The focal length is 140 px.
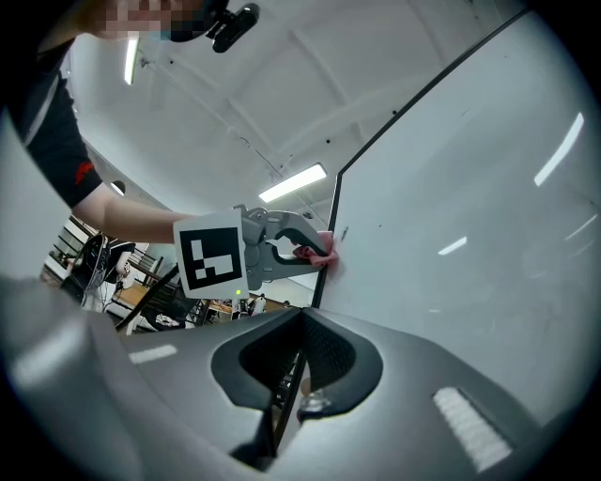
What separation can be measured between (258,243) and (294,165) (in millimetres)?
2816

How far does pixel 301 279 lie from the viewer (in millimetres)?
4721

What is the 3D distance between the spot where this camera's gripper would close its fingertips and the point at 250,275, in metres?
0.07

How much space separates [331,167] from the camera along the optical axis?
7.970 feet

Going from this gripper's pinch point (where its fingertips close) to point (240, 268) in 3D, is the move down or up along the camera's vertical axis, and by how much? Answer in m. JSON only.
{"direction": "up", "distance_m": 0.025}

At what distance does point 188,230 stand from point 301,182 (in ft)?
6.10

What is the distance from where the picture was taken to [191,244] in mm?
98

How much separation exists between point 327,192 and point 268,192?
1372 millimetres

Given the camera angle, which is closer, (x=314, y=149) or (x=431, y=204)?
(x=431, y=204)

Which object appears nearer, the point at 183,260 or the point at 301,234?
the point at 183,260

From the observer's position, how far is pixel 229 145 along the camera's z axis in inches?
90.00

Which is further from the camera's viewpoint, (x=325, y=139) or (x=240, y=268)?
(x=325, y=139)

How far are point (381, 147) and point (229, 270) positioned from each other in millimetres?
308

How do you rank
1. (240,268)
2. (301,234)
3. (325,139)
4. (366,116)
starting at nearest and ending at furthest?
(240,268)
(301,234)
(366,116)
(325,139)

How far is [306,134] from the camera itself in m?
2.00

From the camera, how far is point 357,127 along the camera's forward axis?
168.6 centimetres

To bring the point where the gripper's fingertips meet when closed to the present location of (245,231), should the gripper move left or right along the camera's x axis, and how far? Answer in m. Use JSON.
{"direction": "left", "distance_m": 0.050}

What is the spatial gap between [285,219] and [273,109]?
2538 millimetres

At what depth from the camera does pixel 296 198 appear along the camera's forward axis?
3.25m

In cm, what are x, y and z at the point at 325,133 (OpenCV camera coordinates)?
(36.6, -166.2, 191.8)

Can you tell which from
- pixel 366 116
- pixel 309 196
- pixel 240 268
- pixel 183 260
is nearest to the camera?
pixel 183 260

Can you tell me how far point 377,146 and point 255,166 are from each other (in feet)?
10.00

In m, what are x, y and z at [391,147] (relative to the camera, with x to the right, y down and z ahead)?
(0.149, -0.153, 0.190)

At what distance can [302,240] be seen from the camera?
0.659 ft

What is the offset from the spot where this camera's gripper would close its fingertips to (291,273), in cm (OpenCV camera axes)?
(-0.8, -0.4, 8.7)

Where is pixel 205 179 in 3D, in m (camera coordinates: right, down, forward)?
(-2.152, -1.315, 2.647)

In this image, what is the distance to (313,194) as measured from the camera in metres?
3.11
